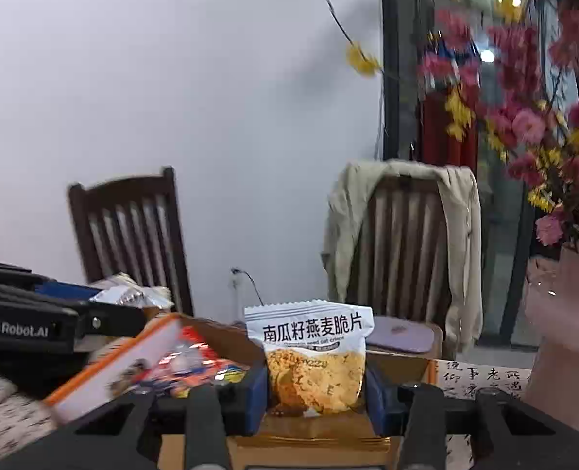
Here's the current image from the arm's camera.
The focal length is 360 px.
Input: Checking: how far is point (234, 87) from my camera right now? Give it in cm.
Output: 147.8 cm
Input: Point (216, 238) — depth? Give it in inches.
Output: 57.4 in
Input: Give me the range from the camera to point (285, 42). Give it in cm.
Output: 160.3 cm
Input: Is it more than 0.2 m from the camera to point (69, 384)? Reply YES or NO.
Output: YES
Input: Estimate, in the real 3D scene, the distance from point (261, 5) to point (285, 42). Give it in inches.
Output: 10.4 in
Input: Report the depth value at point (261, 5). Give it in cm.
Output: 157.1 cm
